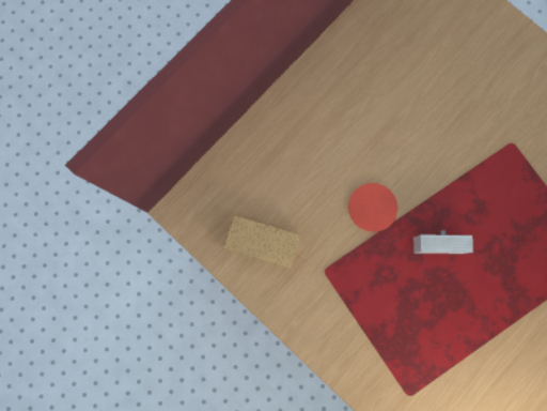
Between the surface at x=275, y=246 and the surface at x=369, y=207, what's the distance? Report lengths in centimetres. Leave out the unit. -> 21
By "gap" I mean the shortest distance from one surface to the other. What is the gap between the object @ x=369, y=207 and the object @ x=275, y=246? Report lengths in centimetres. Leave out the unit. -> 11
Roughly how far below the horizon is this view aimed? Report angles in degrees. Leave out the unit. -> 82
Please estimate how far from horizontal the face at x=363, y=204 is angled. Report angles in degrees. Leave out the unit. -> 0
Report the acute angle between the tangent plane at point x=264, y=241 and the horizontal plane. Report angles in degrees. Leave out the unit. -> 0
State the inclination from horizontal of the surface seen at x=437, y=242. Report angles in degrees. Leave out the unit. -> 0
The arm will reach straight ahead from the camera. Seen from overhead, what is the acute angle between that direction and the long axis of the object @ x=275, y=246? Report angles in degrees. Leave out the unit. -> 71
